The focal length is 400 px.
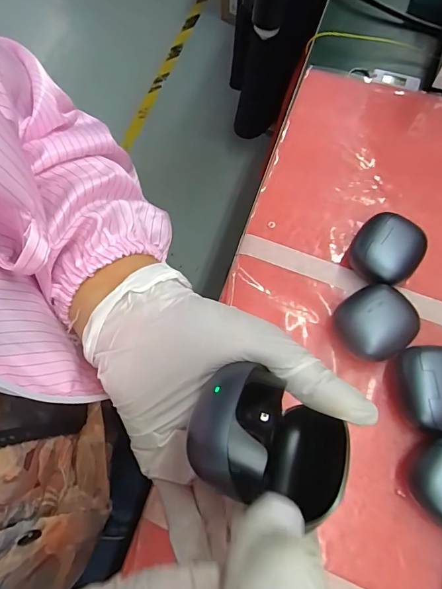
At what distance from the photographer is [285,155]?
36.9cm

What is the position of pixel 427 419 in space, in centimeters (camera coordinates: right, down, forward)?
(13.2, 8.0, 25.6)

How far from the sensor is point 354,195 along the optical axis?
1.151 feet

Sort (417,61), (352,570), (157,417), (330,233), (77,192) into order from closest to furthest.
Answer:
(157,417) → (77,192) → (352,570) → (330,233) → (417,61)

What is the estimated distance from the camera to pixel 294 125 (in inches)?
15.45

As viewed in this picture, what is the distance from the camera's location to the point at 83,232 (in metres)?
0.213

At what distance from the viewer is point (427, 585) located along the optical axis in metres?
0.242

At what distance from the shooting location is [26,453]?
174 millimetres

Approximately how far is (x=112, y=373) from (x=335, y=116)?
0.336m

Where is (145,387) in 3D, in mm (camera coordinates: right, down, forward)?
(-34, 42, 183)

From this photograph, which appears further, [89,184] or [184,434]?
[89,184]

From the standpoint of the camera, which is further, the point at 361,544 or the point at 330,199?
the point at 330,199

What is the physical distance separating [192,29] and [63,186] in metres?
1.751

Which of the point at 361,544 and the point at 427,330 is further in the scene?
the point at 427,330

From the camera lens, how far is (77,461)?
0.244 meters

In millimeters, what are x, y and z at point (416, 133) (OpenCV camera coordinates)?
(188, -154, 383)

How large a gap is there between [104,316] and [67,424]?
6.5 centimetres

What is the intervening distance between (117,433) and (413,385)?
20.9 centimetres

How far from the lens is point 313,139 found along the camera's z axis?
379 mm

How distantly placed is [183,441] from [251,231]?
0.202 metres

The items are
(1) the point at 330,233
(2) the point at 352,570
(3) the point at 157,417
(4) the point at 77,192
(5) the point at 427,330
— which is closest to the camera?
(3) the point at 157,417

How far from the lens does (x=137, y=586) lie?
0.116 m

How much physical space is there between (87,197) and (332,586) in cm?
27.4
